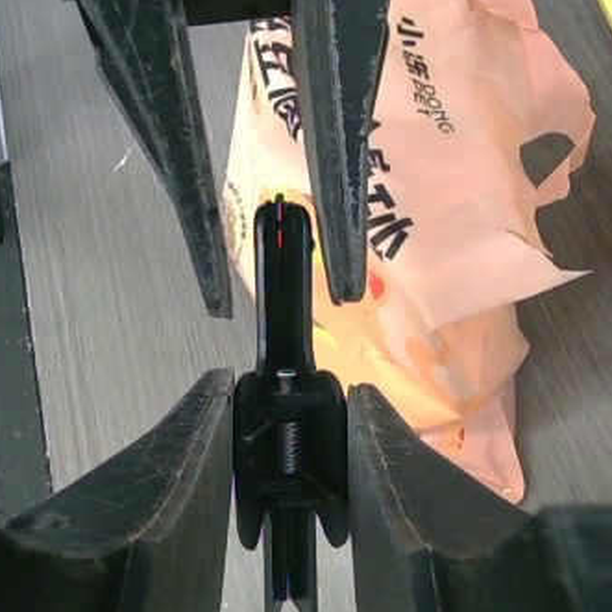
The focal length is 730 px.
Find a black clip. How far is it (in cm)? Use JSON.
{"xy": [293, 420], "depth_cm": 14.8}
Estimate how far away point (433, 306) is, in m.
0.223
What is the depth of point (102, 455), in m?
0.472
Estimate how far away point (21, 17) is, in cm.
61.9
